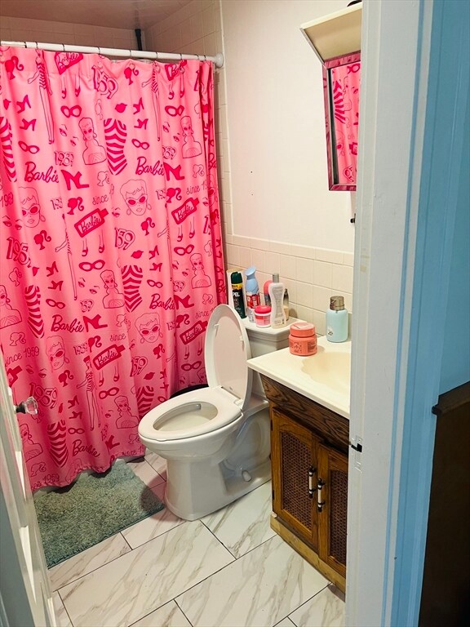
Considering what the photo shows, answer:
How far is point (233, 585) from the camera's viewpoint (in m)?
1.73

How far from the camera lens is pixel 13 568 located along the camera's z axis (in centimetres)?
57

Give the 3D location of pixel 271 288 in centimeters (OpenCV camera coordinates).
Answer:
(15, -11, 201)

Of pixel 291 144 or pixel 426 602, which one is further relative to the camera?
pixel 291 144

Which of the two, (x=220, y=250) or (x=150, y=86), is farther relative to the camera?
(x=220, y=250)

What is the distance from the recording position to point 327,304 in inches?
79.1

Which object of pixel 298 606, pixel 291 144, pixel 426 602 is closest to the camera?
pixel 426 602

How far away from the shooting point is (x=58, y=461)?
224cm

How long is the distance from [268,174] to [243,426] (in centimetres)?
117

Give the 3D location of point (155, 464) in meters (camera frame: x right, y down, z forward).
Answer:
(-0.42, 0.79, 2.47)

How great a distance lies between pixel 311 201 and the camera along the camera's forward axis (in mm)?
1987

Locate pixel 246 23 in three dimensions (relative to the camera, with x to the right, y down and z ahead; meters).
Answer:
(0.05, -1.28, 2.08)

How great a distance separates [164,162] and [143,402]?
1.22 metres

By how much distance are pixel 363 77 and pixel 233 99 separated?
158 centimetres

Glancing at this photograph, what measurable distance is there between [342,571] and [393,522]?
0.74 meters

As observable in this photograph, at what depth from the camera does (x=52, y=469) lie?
2.26 m

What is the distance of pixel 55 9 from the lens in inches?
92.2

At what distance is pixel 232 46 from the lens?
2201mm

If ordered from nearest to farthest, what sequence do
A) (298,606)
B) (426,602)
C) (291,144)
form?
(426,602)
(298,606)
(291,144)

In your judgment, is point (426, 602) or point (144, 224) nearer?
point (426, 602)

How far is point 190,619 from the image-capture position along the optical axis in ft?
5.29

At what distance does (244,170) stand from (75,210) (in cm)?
83

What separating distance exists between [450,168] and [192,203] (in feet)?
5.56
